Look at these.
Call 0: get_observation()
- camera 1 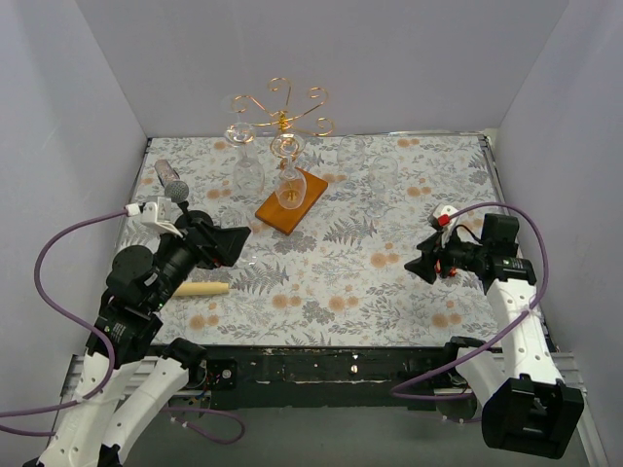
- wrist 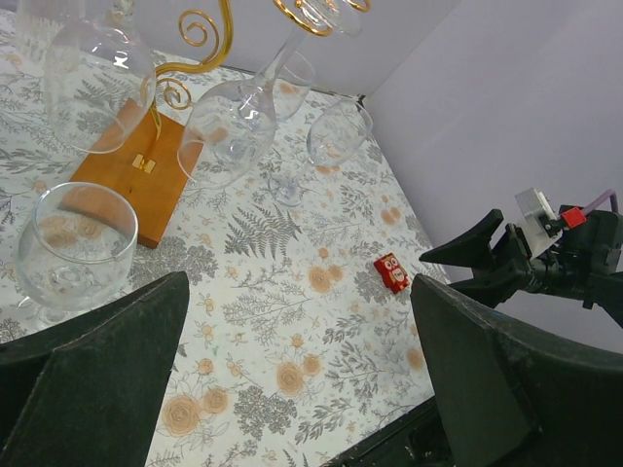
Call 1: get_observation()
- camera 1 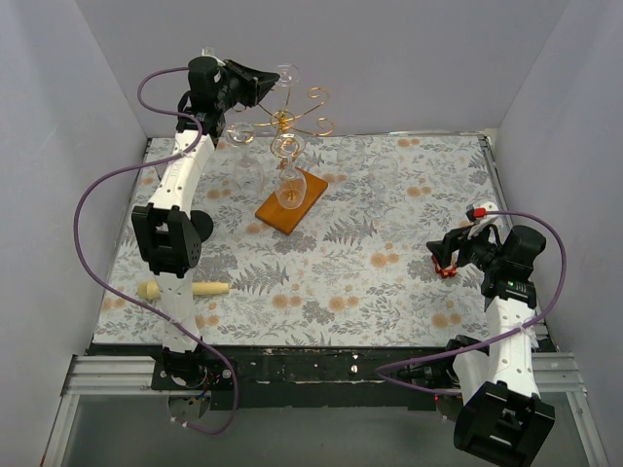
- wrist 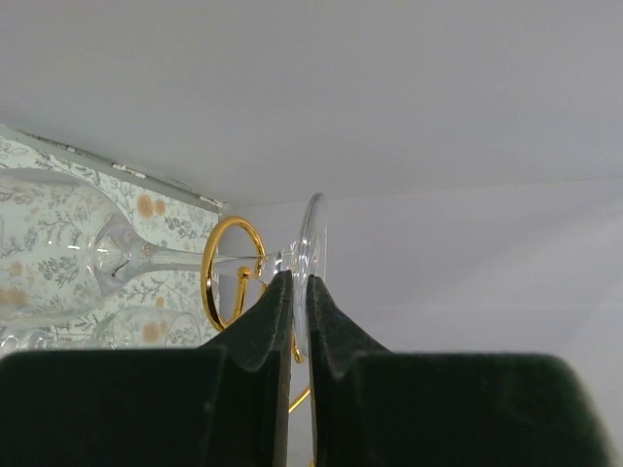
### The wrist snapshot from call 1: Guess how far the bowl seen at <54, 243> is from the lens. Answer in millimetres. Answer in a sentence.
The camera sees the bowl seen at <54, 243> at a depth of 420 mm.

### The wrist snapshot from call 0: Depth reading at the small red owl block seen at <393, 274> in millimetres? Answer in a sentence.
Measured from the camera, the small red owl block seen at <393, 274> is 707 mm away.

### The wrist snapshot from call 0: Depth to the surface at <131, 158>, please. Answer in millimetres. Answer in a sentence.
The image puts the surface at <131, 158> at a depth of 500 mm.

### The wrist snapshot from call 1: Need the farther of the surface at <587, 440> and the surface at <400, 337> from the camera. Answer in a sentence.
Of the surface at <587, 440> and the surface at <400, 337>, the one farther from the camera is the surface at <400, 337>.

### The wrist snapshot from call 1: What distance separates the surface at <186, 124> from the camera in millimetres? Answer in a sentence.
Seen from the camera, the surface at <186, 124> lies at a depth of 460 mm.

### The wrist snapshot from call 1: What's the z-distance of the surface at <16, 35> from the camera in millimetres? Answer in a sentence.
The z-distance from the camera to the surface at <16, 35> is 285 mm.

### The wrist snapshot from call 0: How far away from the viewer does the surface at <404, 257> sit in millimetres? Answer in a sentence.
The surface at <404, 257> is at a depth of 787 mm.

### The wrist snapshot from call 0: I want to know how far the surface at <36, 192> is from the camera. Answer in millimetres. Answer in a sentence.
Along the camera's viewing axis, the surface at <36, 192> is 430 mm out.

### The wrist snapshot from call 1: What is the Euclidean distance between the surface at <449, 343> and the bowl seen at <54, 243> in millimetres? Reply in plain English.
Straight-line distance, the surface at <449, 343> to the bowl seen at <54, 243>: 673 mm.

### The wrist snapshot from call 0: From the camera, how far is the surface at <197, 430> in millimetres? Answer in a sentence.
The camera is separated from the surface at <197, 430> by 405 mm.

